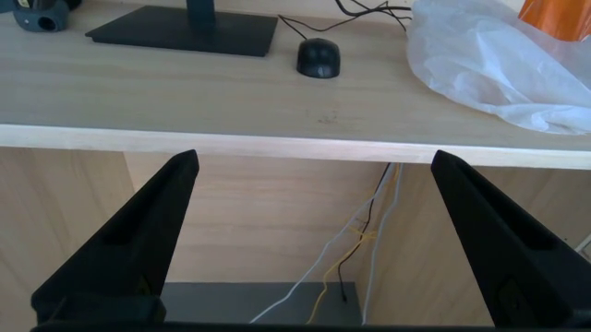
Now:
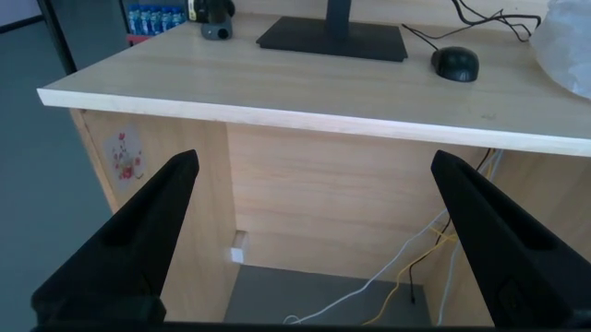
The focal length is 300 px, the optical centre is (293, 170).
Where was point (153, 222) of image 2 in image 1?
on the gripper
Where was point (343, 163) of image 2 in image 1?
[252, 167]
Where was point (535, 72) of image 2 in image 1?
[404, 66]
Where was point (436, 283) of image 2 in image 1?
[362, 280]
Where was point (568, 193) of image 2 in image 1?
hidden
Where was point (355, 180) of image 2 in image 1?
[268, 183]
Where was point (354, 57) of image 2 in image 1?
[206, 52]
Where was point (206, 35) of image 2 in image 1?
[23, 25]
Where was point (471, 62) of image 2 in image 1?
[332, 56]
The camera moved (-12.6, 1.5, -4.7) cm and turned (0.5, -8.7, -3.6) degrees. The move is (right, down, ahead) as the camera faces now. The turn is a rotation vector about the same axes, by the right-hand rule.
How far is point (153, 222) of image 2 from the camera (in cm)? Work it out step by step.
Match in image 1: it moves with the camera, so can't triangulate
Depth by eye ≈ 8.9 cm
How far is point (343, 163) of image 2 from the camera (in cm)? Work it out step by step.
Match in image 1: (252, 167)
Lens distortion: small
Without the rotation = (252, 167) rotated by (-0.5, 8.7, 3.6) degrees = (298, 169)
Disparity in x = 298 - 343 = -45 px
Pixels from centre = 298 - 293 = 5 px
Depth = (focal length × move right - pixels from centre × move ahead) / disparity = (300 × (-12.6) - 5 × (-4.7)) / (-45) = (-3780 - (-23.5)) / (-45) = -3756.5 / (-45) = 83.5 cm
